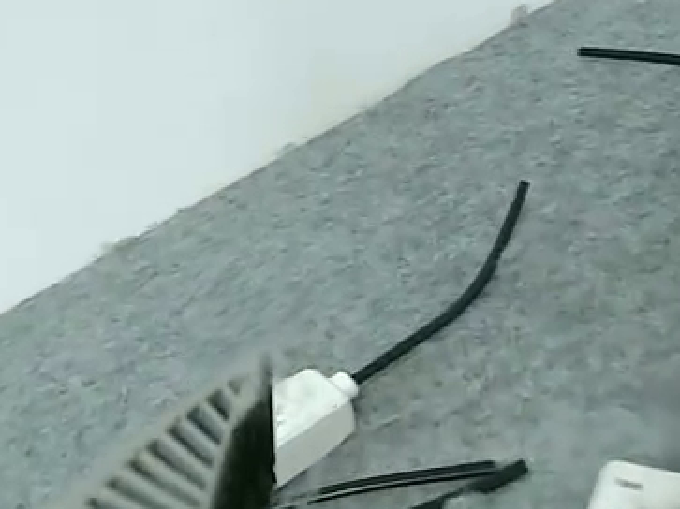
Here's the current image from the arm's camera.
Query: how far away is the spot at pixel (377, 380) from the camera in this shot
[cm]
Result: 33.8
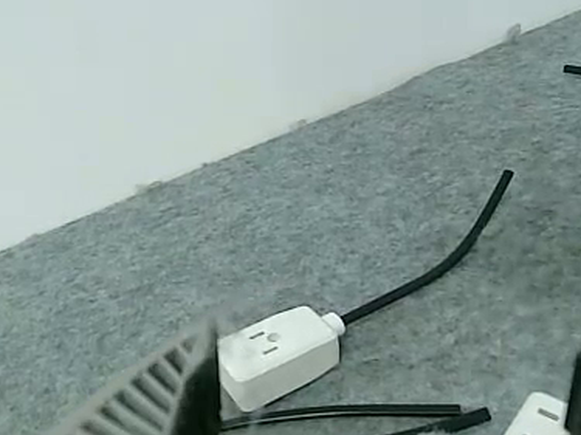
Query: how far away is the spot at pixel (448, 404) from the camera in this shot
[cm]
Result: 27.0
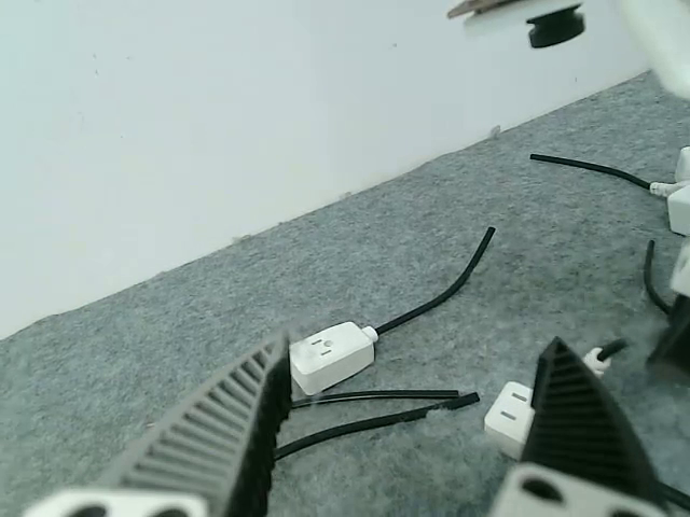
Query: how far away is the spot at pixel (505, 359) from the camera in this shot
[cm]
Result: 28.0
